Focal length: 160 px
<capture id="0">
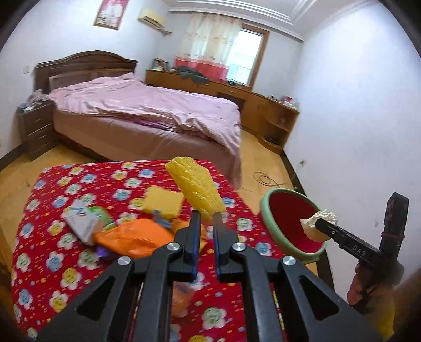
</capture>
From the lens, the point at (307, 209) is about 464 millimeters away.
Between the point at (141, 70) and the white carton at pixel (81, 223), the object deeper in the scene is the point at (141, 70).
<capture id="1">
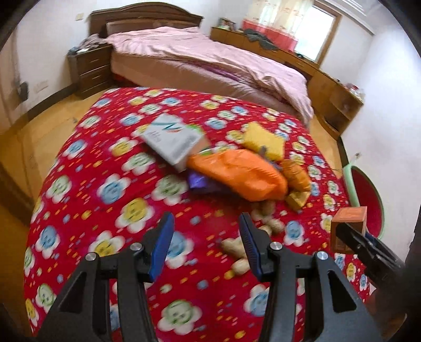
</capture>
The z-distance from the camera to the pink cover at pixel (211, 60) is 876 millimeters.
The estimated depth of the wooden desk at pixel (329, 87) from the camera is 1902 millimeters.
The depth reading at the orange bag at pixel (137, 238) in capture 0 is 209 millimeters.
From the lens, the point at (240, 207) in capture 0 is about 389 millimeters away.
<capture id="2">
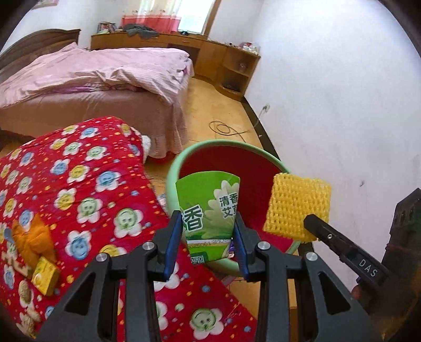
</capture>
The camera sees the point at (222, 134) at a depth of 1481 millimeters.
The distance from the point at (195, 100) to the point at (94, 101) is 1458 millimeters.
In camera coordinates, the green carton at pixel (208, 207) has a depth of 104 millimeters.
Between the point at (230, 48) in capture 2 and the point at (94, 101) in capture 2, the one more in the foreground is the point at (94, 101) in capture 2.
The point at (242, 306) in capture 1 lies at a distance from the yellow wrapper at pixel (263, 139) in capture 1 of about 261 millimeters.
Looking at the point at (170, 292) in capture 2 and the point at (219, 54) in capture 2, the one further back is the point at (219, 54) in capture 2.
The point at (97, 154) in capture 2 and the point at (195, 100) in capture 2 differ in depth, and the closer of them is the point at (97, 154) in capture 2.
